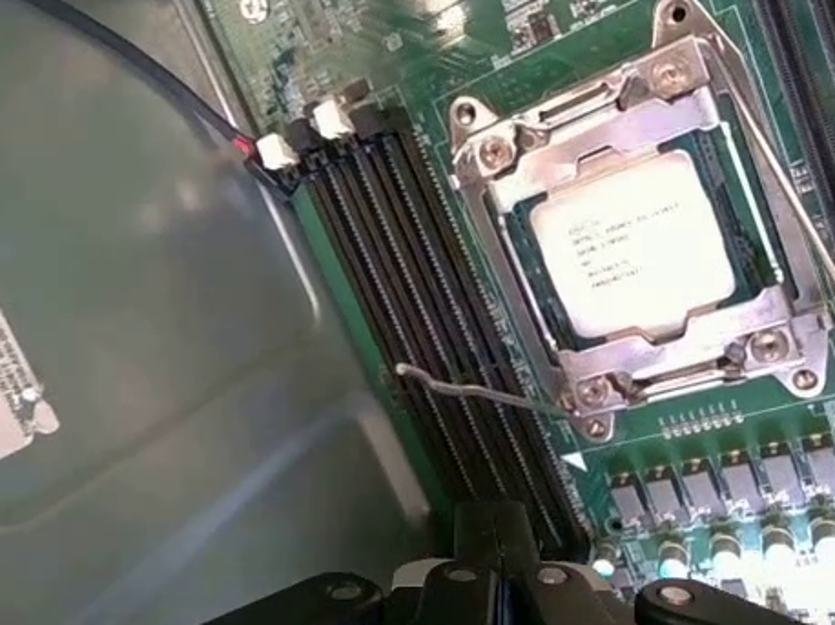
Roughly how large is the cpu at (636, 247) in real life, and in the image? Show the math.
True size: about 4.2 cm
Endpoints: (554, 283), (713, 215)
Size in the image = sqrt((713 - 554)^2 + (283 - 215)^2) = 173 px
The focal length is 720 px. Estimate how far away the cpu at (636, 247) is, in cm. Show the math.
Distance from the camera = focal length * true size / size in the image = 720 * 4.2 / 173 = 17.5 cm
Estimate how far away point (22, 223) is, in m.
0.145
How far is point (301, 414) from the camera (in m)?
0.202
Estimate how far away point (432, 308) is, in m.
0.210
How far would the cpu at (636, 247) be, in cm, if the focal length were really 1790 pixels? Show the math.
Distance from the camera = focal length * true size / size in the image = 1790 * 4.2 / 173 = 43.5 cm
